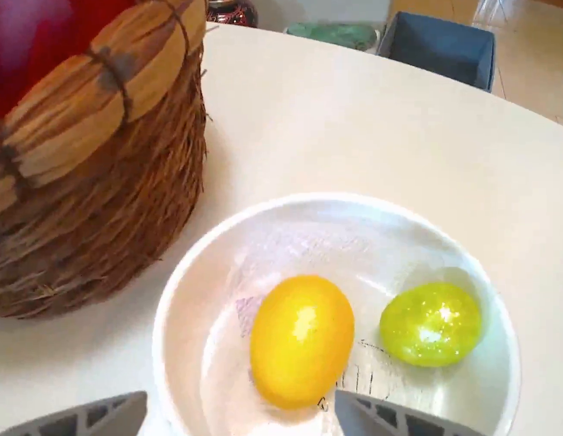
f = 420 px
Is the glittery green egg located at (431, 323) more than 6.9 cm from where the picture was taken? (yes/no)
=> Yes.
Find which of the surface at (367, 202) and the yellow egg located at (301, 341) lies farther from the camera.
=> The surface at (367, 202).
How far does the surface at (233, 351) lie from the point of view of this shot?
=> 18.8 cm.
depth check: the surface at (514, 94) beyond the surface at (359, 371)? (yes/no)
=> Yes.
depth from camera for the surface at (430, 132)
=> 31.4 cm.
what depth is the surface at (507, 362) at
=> 15.0 cm.
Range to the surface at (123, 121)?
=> 15.0 cm.
